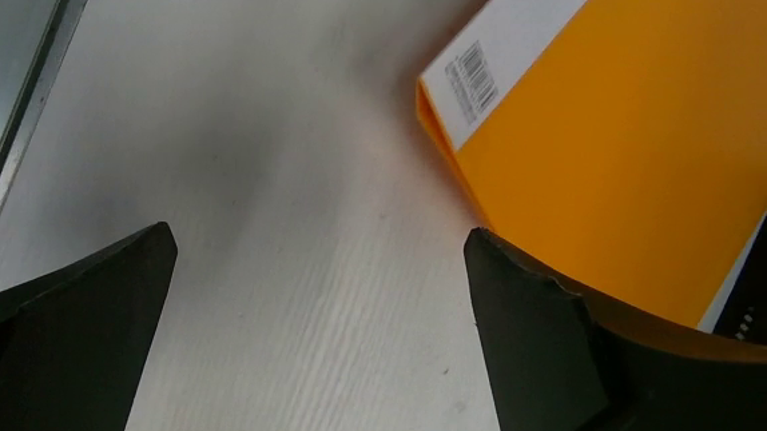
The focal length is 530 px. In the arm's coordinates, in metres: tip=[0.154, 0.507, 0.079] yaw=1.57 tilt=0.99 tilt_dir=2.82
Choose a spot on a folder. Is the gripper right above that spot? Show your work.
Folder: pixel (634, 134)
Going straight down, the gripper lands at: (258, 228)
Offset right in the picture ~ 0.206 m
Offset up in the picture ~ 0.049 m
Picture right, in the arm's axes = (cos(yaw), sin(yaw)) = (cos(1.57), sin(1.57)) = (0.001, 1.000)
Picture up, in the arm's axes = (-sin(yaw), cos(yaw)) = (-1.000, 0.001)
Move = offset right * picture right + offset up * picture up = 0.206 * (0.001, 1.000) + 0.049 * (-1.000, 0.001) = (-0.049, 0.206) m
Target = tip + move = (0.154, 0.507) + (-0.049, 0.206) = (0.105, 0.713) m
Distance to move = sqrt((-0.049)**2 + 0.206**2) = 0.212 m
Lined up (within 0.02 m)? 0.212 >= 0.02, so no
